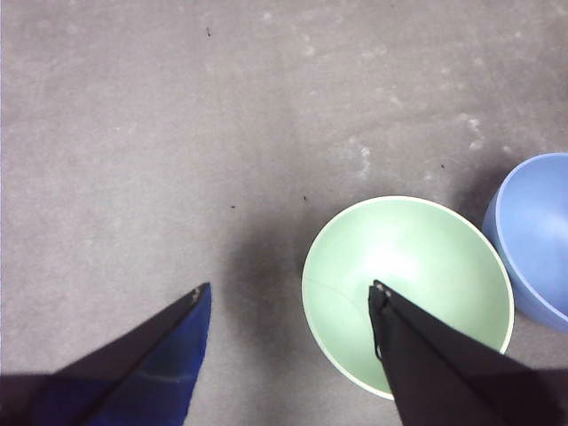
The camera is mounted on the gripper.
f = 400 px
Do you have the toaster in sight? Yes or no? No
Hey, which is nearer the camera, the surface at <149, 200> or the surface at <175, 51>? The surface at <149, 200>
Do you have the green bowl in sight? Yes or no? Yes
